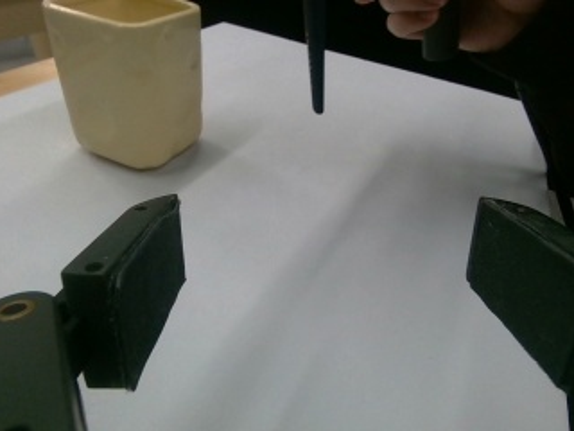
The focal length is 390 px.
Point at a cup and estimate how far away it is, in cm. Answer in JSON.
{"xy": [128, 81], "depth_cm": 25.5}
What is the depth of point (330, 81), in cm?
48.9
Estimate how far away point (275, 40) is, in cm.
58.1
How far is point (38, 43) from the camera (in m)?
1.855
